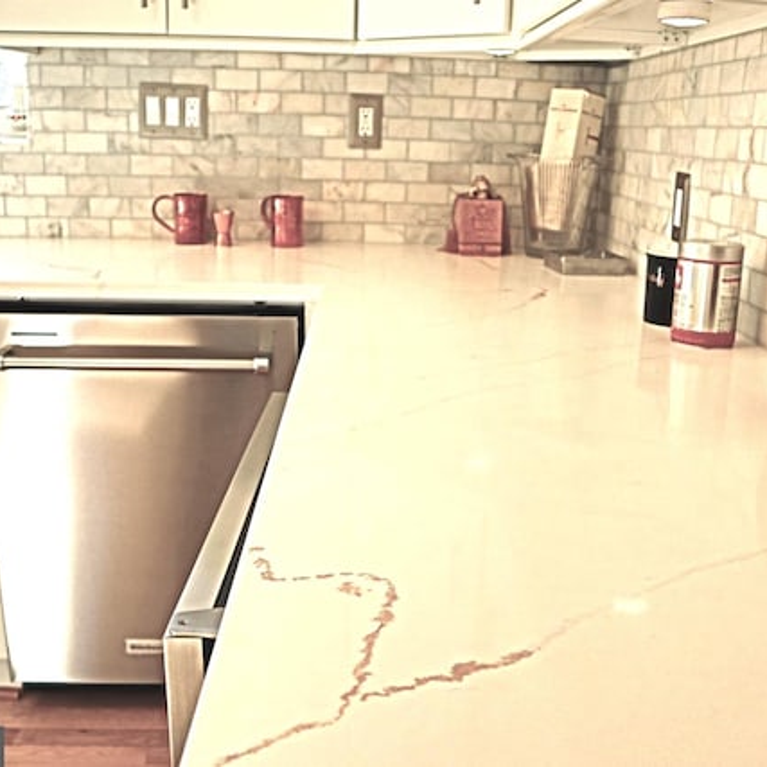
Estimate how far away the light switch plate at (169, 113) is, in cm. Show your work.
Endpoints: (139, 110), (208, 110)
Physical size ≈ 18.2 cm
Apparent size = 208 − 139 = 69 px
Focal length ≈ 1020 px
Depth = focal length × physical size / apparent size = 1020 × 18.2 / 69 = 269.0 cm
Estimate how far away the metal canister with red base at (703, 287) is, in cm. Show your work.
Endpoints: (714, 241), (702, 347)
Physical size ≈ 16.9 cm
Apparent size = √((714 − 702)² + (347 − 241)²) = 107 px
Depth = focal length × physical size / apparent size = 1020 × 16.9 / 107 = 161.1 cm
